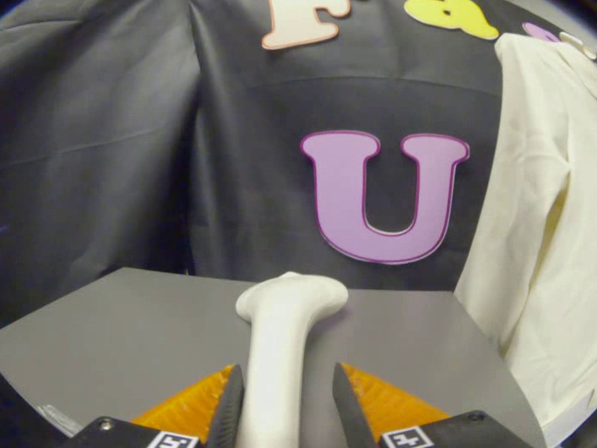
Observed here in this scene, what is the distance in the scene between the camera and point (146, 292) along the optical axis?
314mm

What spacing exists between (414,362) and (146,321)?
0.259 metres

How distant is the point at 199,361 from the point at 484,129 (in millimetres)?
631

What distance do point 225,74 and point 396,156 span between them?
1.375 feet

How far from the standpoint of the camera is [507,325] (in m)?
0.174

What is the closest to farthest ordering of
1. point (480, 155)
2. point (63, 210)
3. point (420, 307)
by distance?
point (420, 307) → point (63, 210) → point (480, 155)

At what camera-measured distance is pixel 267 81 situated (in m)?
0.522

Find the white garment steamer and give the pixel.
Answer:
[278,378]

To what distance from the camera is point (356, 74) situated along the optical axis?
0.483 metres

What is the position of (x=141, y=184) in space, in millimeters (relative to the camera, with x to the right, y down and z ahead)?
(-280, -89, 438)

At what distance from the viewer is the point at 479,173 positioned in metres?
0.464

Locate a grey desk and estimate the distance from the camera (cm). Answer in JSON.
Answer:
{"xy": [126, 336], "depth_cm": 20.7}

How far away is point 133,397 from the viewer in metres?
0.128

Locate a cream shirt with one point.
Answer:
(566, 217)

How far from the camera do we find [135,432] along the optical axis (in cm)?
5.2

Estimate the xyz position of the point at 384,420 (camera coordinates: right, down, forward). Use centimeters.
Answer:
(3.4, 8.3, 7.5)

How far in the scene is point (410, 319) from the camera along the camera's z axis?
0.815 feet

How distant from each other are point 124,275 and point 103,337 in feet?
0.684

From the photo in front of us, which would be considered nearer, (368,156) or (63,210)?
(63,210)

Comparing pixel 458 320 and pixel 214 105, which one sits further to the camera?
pixel 214 105
